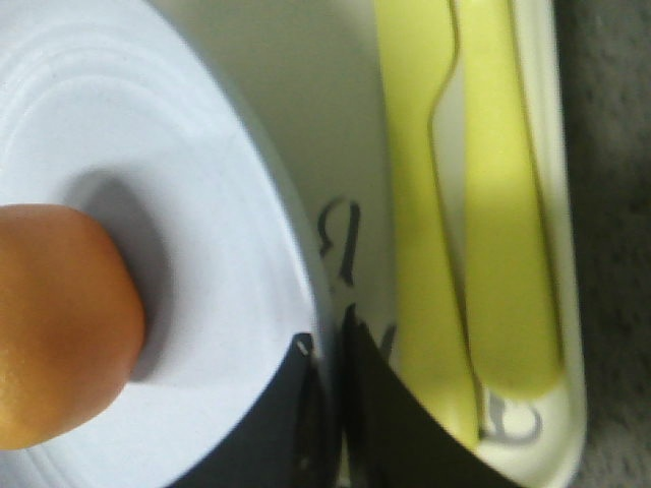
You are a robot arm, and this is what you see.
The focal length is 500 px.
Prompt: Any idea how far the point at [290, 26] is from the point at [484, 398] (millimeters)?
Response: 127 millimeters

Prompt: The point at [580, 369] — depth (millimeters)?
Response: 118 millimeters

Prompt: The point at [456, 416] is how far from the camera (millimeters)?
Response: 135 millimeters

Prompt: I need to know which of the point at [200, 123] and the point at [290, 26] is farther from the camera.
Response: the point at [290, 26]

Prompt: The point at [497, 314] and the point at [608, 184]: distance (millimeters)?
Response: 40 millimeters

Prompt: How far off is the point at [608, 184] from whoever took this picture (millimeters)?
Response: 118 millimeters

